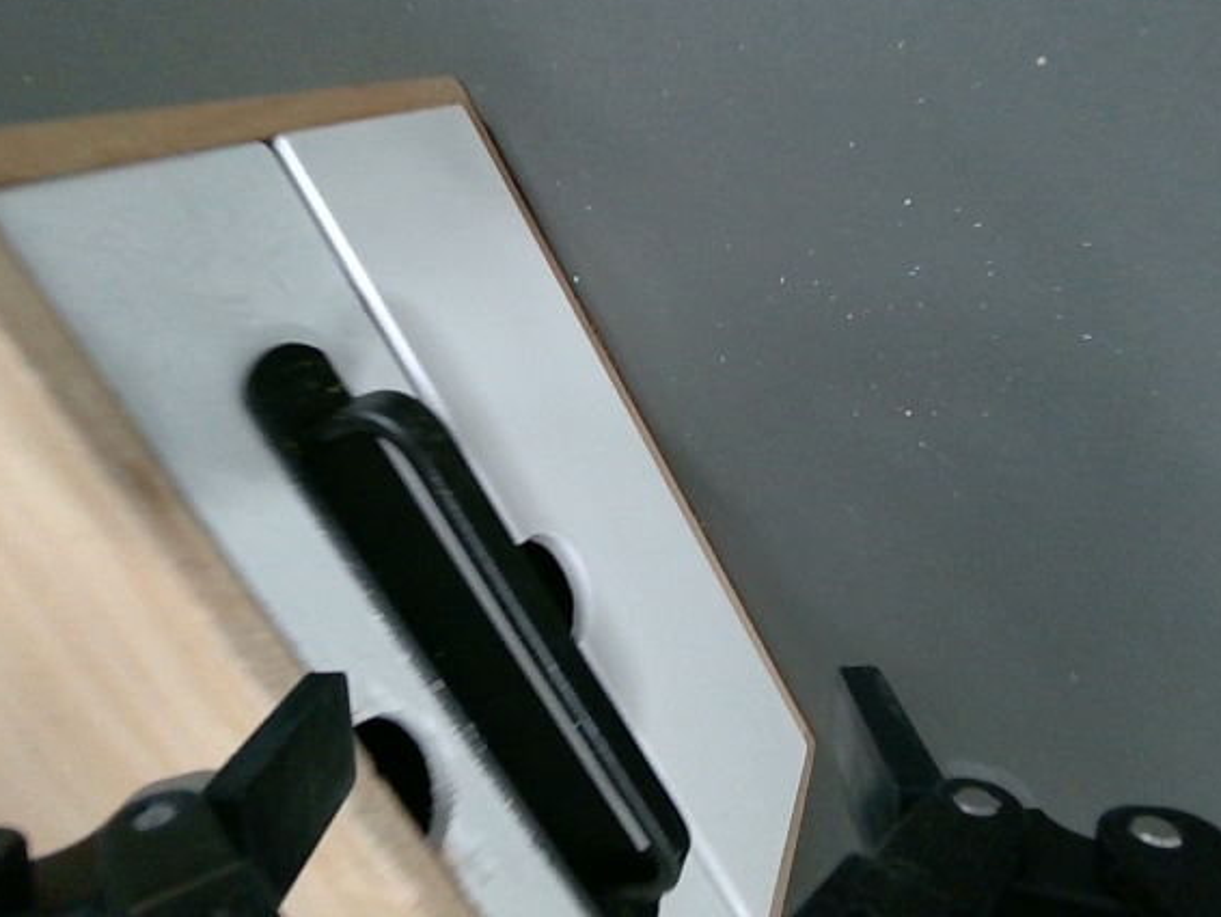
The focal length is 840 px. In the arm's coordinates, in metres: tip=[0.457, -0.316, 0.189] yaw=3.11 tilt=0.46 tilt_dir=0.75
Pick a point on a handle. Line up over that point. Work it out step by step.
Handle: pixel (419, 529)
Going straight down, the gripper lands at: (786, 375)
Gap right in the image: about -0.062 m
Gap up in the image: about 0.012 m (as if seen from straight overhead; perspective puts the point's pixel below the landing spot)
Image right, in the arm's axes = (cos(yaw), sin(yaw)) = (cos(3.11), sin(3.11)) = (-1.000, 0.032)
Image up, in the arm's axes = (-sin(yaw), cos(yaw)) = (-0.032, -1.000)
Move = gap right * image right + gap up * image up = -0.062 * (-1.000, 0.032) + 0.012 * (-0.032, -1.000) = (0.062, -0.014) m
Goal = tip + move = (0.457, -0.316) + (0.062, -0.014) = (0.519, -0.330) m
Length of the move = sqrt(0.062^2 + (-0.014)^2) = 0.064 m
Already lined up (within 0.02 m)? 0.064 >= 0.02, so no
